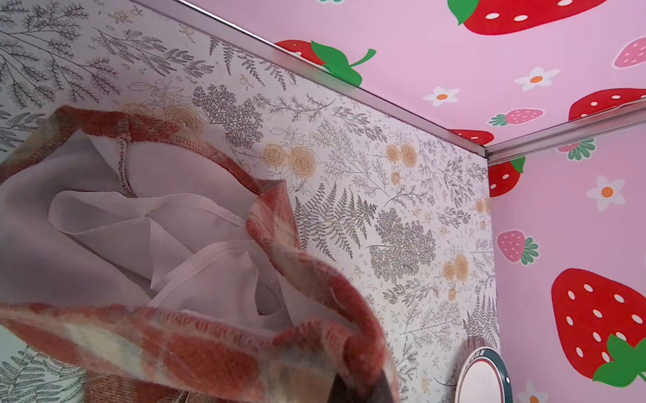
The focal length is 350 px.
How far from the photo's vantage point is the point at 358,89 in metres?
0.561

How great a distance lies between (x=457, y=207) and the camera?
0.641m

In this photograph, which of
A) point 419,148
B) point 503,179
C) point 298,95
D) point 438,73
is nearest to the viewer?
point 298,95

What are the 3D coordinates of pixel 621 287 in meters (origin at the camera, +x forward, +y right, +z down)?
(0.552, 0.518, 0.139)

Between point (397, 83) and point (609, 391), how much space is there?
60.6 centimetres

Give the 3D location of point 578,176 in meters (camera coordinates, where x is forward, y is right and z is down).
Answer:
(0.630, 0.505, -0.046)

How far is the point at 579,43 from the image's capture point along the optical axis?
0.427 meters

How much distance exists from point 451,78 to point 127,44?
0.431 meters

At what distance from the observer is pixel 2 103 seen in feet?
1.018

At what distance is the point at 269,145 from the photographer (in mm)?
437

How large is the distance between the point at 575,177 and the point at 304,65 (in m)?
0.561

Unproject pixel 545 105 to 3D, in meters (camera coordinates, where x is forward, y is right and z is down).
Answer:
(0.583, 0.406, -0.163)

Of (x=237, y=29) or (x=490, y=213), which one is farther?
(x=490, y=213)

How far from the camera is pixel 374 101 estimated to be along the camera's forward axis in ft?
1.863

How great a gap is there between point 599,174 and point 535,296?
256 mm

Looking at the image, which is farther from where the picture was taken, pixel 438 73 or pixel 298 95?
pixel 438 73

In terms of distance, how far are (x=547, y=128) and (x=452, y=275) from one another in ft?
1.165

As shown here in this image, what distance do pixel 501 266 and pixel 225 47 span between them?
2.228 ft

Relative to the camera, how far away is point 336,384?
0.284ft

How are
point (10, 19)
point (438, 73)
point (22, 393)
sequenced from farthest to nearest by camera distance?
point (438, 73) > point (10, 19) > point (22, 393)

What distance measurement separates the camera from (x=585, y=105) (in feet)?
1.879

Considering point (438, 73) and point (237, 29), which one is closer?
point (237, 29)

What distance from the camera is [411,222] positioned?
563mm
